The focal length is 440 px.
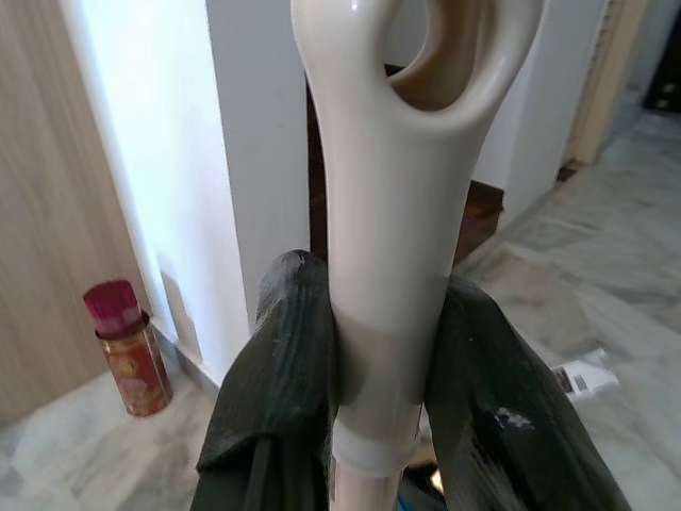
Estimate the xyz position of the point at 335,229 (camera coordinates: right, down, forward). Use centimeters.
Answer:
(-0.1, -0.4, 6.9)

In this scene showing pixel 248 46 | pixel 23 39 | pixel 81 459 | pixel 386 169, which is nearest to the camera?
pixel 386 169

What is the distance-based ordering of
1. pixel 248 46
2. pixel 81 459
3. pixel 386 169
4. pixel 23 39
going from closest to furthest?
pixel 386 169 → pixel 248 46 → pixel 23 39 → pixel 81 459

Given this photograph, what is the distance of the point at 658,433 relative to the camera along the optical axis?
957mm

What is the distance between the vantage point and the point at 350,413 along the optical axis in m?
0.09

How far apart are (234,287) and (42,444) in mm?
598

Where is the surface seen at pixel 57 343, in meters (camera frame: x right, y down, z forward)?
(-0.638, 0.195, 0.958)

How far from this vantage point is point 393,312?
0.231 ft

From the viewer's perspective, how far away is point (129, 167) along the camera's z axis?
83.6 centimetres

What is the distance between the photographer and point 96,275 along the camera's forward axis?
0.97m

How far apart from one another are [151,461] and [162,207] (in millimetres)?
526

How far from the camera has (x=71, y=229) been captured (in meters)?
0.89

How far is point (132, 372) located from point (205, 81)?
65.2cm

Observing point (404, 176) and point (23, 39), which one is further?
point (23, 39)

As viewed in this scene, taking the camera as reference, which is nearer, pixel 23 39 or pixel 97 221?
pixel 23 39

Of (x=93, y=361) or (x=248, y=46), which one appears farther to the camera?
(x=93, y=361)

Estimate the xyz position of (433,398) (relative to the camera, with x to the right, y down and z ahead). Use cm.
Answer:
(1.6, 2.5, 7.6)

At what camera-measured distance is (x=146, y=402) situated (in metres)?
0.96

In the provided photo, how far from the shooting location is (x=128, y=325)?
0.88m

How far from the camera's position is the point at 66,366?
996 mm

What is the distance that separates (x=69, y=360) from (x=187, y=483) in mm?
412

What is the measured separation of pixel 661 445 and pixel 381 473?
3.713 ft
